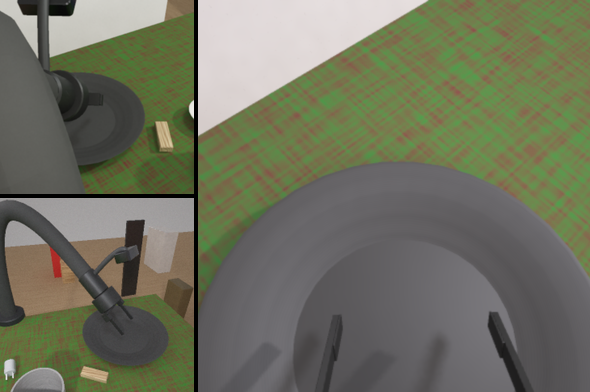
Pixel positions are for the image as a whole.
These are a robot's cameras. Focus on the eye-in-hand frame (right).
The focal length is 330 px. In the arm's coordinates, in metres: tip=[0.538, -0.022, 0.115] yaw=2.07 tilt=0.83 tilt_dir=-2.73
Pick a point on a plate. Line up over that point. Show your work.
Plate: pixel (397, 307)
Going straight down, the gripper lands at: (406, 327)
Offset right in the picture ≈ -0.006 m
Offset up in the picture ≈ 0.012 m
Picture right, in the arm's axes = (cos(yaw), sin(yaw)) = (cos(2.07), sin(2.07)) = (-0.479, 0.878)
Picture up, in the arm's axes = (-sin(yaw), cos(yaw)) = (-0.878, -0.479)
Move = offset right × picture right + offset up × picture up = -0.006 × (-0.479, 0.878) + 0.012 × (-0.878, -0.479) = (-0.008, -0.011) m
Goal = tip + move = (0.538, -0.022) + (-0.008, -0.011) = (0.530, -0.033) m
Length of the move = √((-0.008)² + (-0.011)²) = 0.014 m
Lined up before the move (within 0.02 m)? 0.014 < 0.02, so yes
